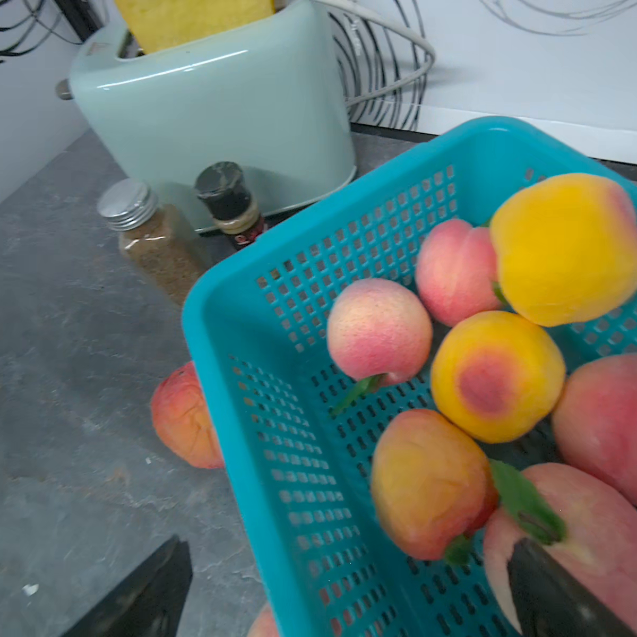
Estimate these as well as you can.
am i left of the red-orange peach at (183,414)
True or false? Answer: False
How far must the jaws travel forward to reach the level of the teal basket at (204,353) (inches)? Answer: 4.3 inches.
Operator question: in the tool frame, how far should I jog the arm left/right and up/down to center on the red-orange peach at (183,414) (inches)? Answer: You'd move 4.3 inches to the left and 2.7 inches down.
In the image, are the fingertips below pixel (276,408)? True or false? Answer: True.
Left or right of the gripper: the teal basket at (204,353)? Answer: I'd say left.
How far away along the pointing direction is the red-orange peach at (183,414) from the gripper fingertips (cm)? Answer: Approx. 11.6 centimetres.
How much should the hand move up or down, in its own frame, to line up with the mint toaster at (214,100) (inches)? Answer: For the arm to point straight at the mint toaster at (214,100), its up/down shift in gripper coordinates is 4.2 inches up.
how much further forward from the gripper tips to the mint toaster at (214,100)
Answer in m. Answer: That'd be 0.271 metres.
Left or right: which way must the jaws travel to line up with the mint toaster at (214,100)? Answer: Left, I think.
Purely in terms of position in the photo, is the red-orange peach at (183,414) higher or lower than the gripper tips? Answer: The red-orange peach at (183,414) is higher in the photo.
